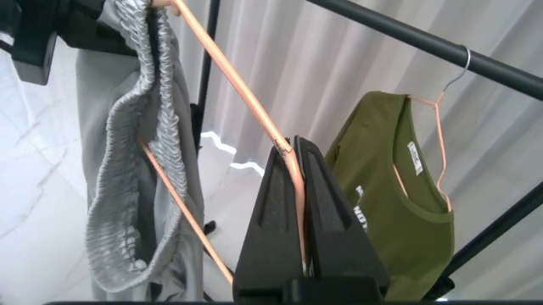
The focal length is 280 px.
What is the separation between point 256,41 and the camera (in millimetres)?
1394

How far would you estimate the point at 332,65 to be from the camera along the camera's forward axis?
4.030ft

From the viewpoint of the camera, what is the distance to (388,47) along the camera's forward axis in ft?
3.48

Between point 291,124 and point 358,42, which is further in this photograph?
point 291,124

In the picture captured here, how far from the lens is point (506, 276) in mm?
1102

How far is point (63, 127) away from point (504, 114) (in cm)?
216.2

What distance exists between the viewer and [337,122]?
1.31 m

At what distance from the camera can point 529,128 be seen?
0.90 meters

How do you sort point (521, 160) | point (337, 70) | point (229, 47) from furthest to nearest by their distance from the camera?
point (229, 47) > point (337, 70) > point (521, 160)

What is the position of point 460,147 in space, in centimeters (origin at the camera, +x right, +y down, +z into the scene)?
(72.8, -1.4, 103.4)

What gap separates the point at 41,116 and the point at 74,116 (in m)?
0.17

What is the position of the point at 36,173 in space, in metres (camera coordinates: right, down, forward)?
(-1.155, 0.109, 1.347)

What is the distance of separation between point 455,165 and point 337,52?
0.67m

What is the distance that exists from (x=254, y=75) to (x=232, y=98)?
245 millimetres

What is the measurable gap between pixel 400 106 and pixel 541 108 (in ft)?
2.32

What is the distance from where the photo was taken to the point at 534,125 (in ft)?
2.91

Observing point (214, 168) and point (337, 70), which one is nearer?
point (337, 70)

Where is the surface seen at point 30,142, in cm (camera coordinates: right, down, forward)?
(-130.6, -4.7, 148.0)

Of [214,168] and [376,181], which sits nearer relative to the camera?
[376,181]

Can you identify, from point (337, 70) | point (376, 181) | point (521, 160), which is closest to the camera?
point (376, 181)

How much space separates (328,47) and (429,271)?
103.8cm

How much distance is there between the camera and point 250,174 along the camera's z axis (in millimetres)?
1741

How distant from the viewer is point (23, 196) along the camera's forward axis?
1234 millimetres
